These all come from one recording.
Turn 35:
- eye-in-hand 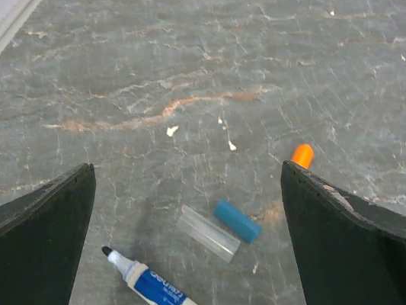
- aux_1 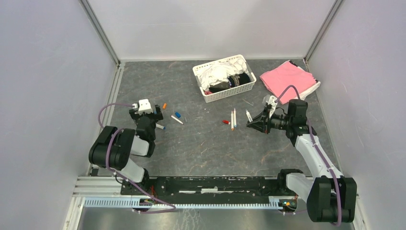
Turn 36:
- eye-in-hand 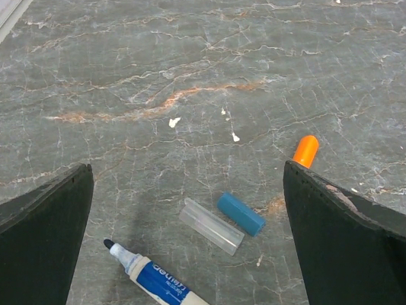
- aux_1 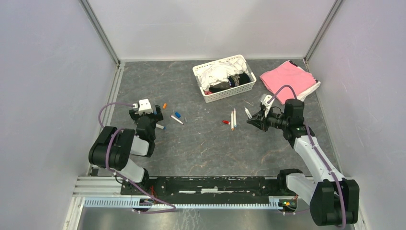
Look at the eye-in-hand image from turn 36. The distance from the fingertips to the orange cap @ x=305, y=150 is 10.6cm.
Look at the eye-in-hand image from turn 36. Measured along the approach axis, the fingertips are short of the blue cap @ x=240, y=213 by 0.7cm.
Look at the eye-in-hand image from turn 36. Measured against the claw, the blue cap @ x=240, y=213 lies right.
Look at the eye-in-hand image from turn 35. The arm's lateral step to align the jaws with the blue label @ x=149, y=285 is 2.1cm to the left.
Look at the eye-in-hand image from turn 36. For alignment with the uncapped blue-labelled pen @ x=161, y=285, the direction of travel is left.
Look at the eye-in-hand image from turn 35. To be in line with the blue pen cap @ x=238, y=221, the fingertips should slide 3.0cm to the right.
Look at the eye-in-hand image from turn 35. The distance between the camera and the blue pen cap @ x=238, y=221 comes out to 20.2cm.
